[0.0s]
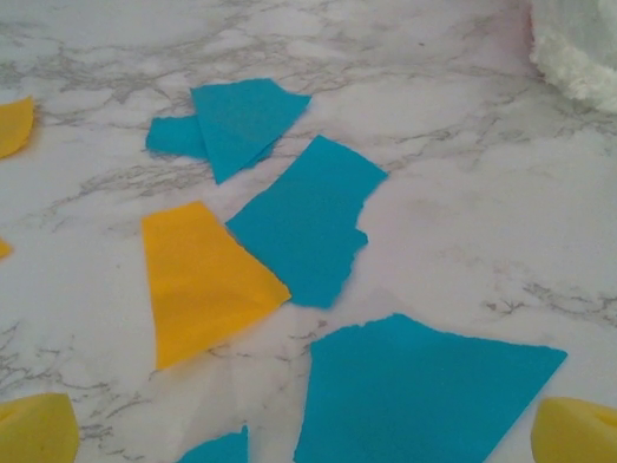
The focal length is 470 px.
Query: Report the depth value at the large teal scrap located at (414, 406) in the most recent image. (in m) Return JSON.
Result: {"result_m": 0.156}
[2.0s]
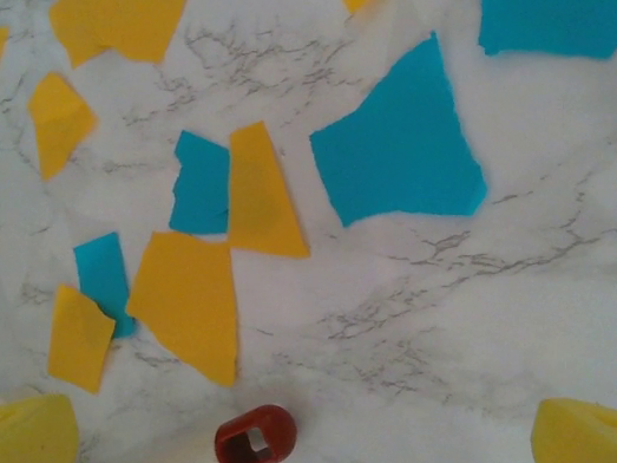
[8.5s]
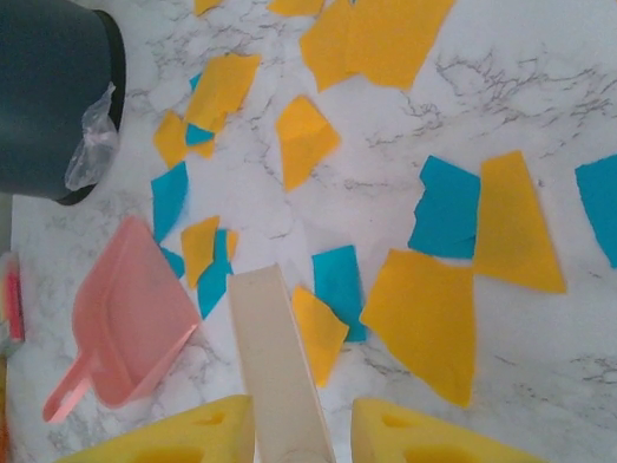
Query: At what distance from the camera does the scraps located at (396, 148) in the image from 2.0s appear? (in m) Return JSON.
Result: {"result_m": 0.193}
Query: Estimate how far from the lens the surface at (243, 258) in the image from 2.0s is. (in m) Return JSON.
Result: {"result_m": 0.219}
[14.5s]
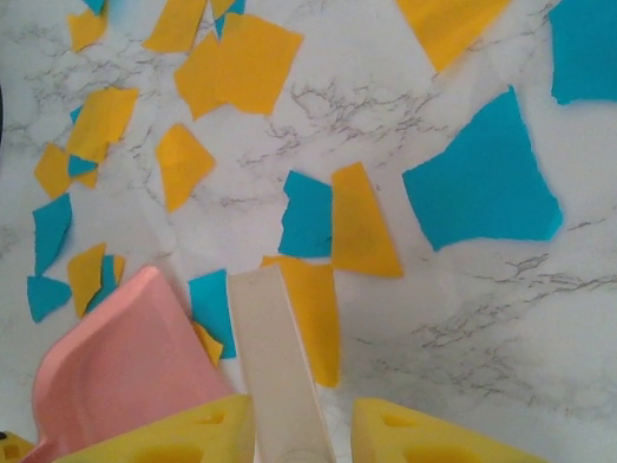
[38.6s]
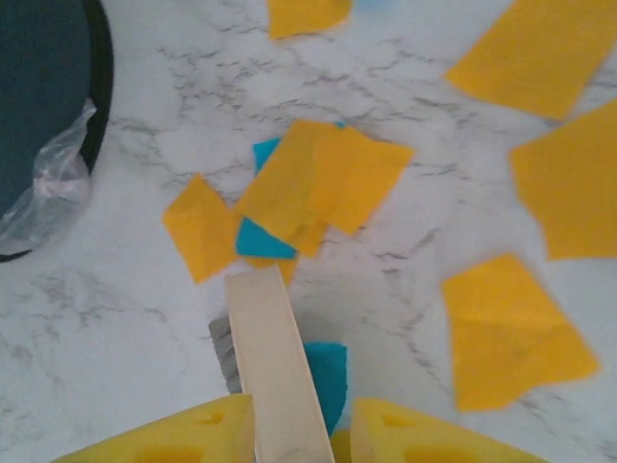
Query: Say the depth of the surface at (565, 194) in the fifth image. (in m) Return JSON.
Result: {"result_m": 0.176}
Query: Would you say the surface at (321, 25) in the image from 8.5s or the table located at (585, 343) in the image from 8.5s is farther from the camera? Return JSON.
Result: {"result": "surface at (321, 25) in the image from 8.5s"}
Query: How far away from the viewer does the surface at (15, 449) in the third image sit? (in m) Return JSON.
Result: {"result_m": 0.612}
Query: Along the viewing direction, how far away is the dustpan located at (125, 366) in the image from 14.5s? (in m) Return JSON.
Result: {"result_m": 0.319}
